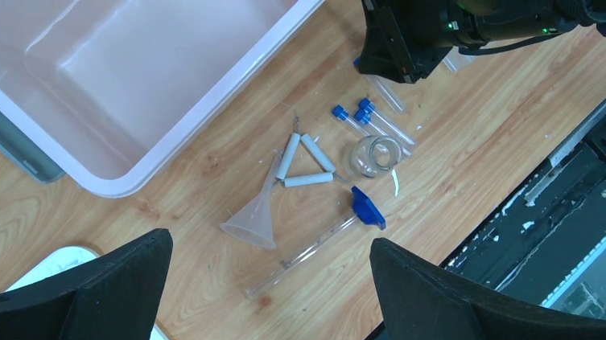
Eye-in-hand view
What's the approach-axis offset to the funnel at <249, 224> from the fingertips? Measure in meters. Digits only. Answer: 0.13
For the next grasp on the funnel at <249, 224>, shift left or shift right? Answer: left
